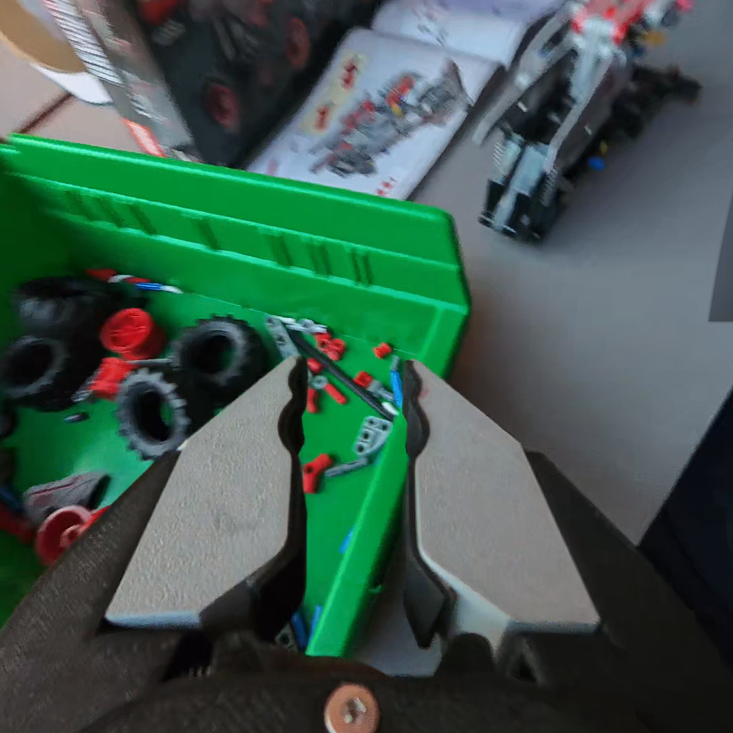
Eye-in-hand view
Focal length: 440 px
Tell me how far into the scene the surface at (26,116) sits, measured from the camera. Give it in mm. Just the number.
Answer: 445
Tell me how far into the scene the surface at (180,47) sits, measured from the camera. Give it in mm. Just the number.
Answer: 290
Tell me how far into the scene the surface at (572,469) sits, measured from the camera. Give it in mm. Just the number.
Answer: 230
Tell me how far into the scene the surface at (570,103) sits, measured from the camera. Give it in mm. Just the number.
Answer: 266
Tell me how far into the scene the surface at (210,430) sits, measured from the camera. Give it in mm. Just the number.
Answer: 98
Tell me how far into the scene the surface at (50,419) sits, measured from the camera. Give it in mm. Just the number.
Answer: 281
